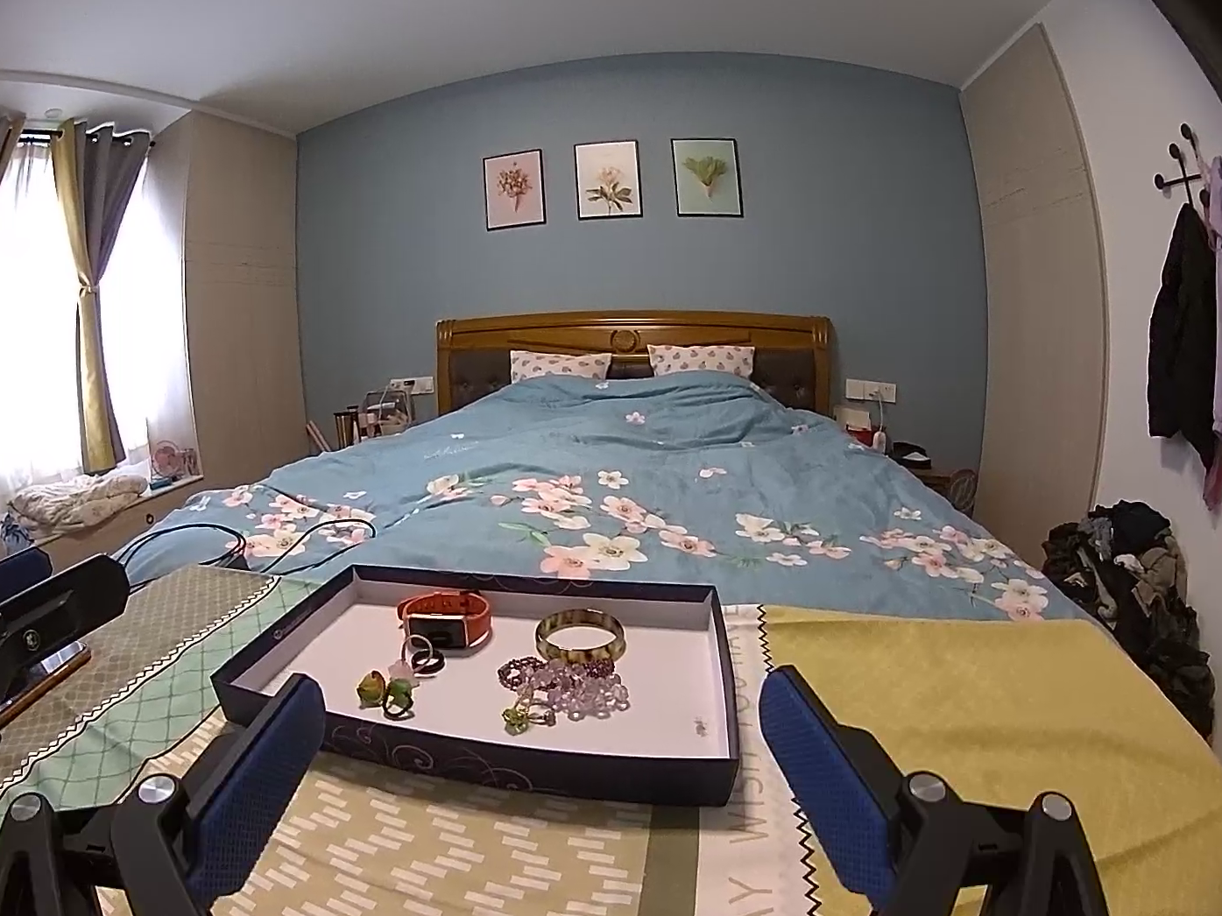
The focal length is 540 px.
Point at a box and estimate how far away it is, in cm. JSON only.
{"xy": [674, 698], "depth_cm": 30.5}
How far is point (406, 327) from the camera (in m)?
2.561
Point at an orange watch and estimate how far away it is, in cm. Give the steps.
Position in the image: (455, 619)
Endpoints: (400, 620), (490, 620)
Span in pixels = 490 - 400 = 90 px
Actual span ≈ 6.4 cm
Depth = focal length × actual span / span in pixels = 540 × 6.4 / 90 = 38.4 cm
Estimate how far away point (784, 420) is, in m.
1.735
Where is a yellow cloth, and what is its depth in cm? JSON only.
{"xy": [937, 690], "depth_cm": 26.9}
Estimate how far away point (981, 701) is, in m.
0.247
